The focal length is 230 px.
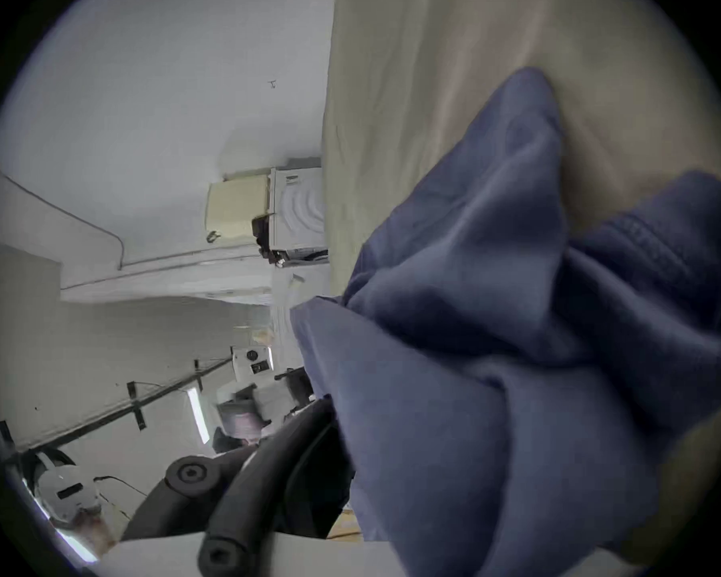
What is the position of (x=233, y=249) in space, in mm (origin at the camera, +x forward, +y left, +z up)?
(2000, 1249, 383)

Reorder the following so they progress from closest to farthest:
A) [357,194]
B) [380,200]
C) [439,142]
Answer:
[439,142]
[380,200]
[357,194]

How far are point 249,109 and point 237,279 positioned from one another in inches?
65.29

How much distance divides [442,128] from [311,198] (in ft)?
4.383

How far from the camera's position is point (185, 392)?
7.686ft

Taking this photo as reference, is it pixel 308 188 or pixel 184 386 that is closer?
pixel 308 188

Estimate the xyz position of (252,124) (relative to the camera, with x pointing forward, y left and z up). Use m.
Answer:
(0.956, 0.607, 0.904)

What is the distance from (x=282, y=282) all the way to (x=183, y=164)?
1.122 meters

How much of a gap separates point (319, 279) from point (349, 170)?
94.6 centimetres

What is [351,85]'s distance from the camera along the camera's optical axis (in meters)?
0.217

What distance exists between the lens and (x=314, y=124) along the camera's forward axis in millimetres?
1057

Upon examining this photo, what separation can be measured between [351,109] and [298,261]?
3.624 feet

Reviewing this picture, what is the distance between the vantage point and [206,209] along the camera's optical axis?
49.65 inches

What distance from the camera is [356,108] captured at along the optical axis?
0.682 feet

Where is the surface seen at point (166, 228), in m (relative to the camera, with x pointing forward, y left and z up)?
(1.863, 2.145, 0.649)

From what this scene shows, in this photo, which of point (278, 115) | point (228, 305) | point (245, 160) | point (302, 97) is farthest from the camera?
point (228, 305)

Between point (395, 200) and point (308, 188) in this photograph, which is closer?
point (395, 200)

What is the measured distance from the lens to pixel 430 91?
72 millimetres

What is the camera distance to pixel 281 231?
4.015ft

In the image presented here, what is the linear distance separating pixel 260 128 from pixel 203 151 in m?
0.433

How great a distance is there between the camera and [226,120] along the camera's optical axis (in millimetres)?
860

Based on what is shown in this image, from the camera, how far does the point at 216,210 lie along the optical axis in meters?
1.275

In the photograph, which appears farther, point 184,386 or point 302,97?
point 184,386
